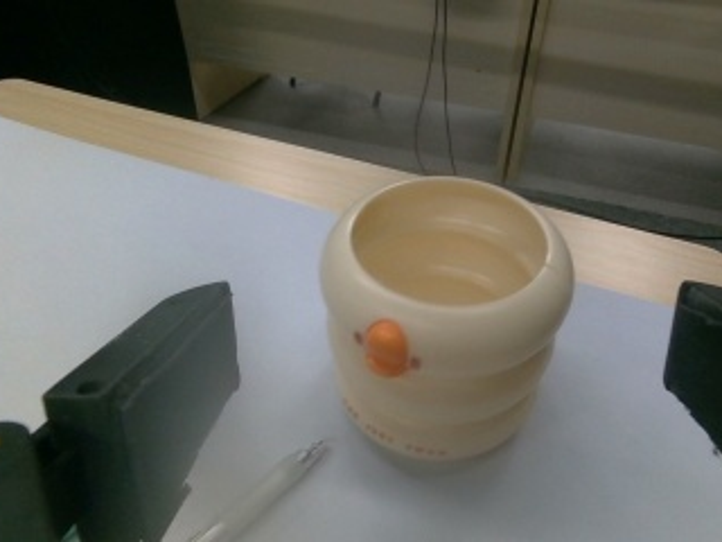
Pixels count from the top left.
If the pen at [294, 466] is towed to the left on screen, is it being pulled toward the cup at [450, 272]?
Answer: No
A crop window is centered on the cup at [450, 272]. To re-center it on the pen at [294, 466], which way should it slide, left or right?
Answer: Left
